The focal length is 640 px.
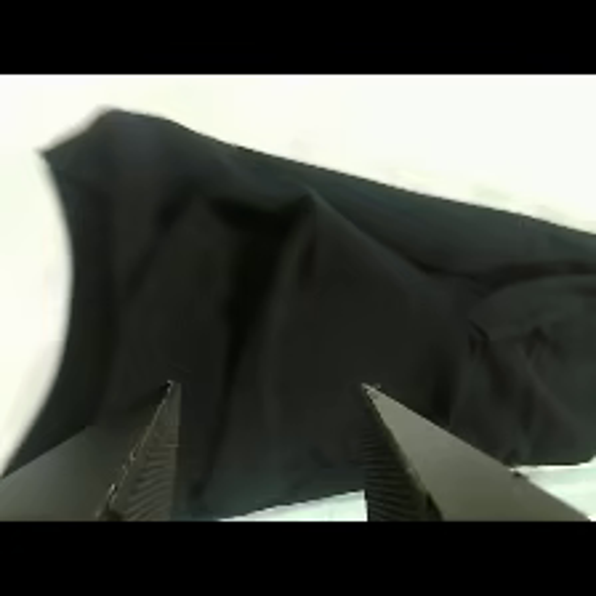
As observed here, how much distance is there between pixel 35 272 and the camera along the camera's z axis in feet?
0.85

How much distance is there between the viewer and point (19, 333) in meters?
0.26

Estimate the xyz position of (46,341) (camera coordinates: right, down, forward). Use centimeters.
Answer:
(-9.5, 1.4, 26.4)

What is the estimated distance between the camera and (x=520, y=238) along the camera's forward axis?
1.391 feet

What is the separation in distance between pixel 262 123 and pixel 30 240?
123mm

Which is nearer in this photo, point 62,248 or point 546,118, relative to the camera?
point 62,248

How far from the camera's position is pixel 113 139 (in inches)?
10.54

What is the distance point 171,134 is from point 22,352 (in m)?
0.11

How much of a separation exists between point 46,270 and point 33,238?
0.045 feet

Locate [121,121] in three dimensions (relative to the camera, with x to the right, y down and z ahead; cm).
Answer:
(-6.6, -7.9, 26.9)

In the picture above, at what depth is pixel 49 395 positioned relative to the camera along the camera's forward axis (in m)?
0.27

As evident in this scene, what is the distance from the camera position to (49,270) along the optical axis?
26.1cm

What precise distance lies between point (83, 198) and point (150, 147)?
3.7 centimetres

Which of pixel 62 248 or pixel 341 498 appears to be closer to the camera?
pixel 62 248

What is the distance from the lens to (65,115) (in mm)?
256

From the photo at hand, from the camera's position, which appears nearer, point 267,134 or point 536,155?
point 267,134

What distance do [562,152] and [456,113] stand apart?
11.7cm

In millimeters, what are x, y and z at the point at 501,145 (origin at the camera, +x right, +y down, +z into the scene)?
(145, -106, 414)

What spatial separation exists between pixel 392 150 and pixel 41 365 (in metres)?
0.22

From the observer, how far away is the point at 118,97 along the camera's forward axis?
0.877ft

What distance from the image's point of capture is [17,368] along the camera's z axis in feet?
0.85
